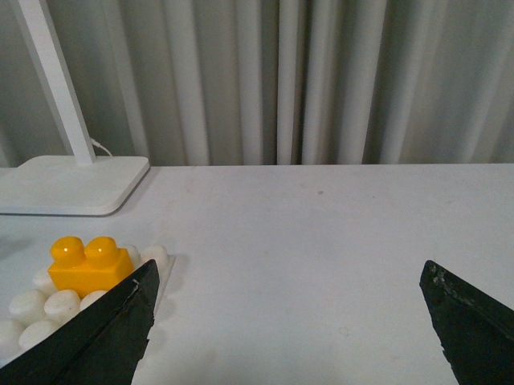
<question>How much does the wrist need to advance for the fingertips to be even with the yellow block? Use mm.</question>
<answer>119 millimetres or so.</answer>
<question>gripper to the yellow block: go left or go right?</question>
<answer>It's left for the yellow block.</answer>
